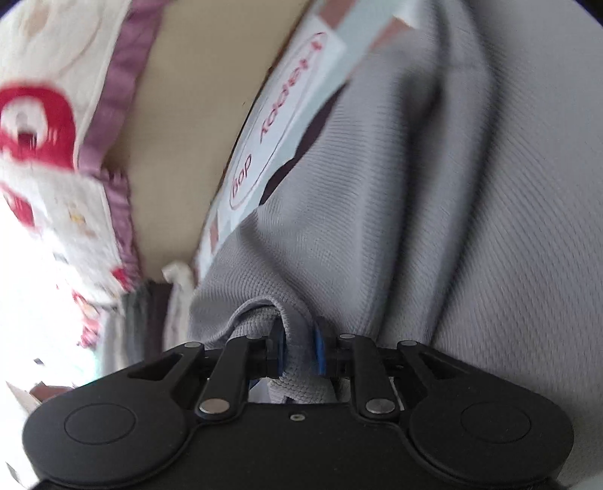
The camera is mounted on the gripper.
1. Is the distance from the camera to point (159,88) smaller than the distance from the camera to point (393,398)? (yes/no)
no
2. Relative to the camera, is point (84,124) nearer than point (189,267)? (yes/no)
yes
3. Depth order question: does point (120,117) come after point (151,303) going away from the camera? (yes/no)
no
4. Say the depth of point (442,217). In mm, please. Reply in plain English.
Roughly 100 mm from the viewpoint.
